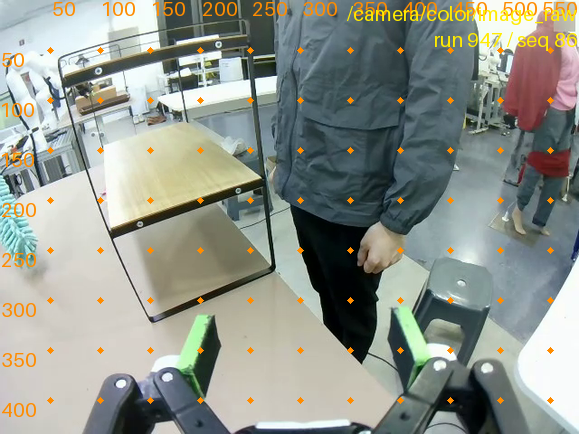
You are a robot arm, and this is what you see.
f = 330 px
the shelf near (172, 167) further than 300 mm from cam yes
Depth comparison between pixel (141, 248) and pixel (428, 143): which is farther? pixel (141, 248)
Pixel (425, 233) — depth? 1964 mm
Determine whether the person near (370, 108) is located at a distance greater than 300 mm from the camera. yes
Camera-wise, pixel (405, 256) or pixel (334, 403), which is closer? pixel (334, 403)
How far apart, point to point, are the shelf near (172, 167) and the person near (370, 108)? 335 mm
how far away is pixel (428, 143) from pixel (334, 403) 381 mm
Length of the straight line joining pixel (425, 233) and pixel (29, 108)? 2733 mm
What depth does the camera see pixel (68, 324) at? 417 mm
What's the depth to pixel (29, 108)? 1538 mm
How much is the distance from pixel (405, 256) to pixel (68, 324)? 1706 mm
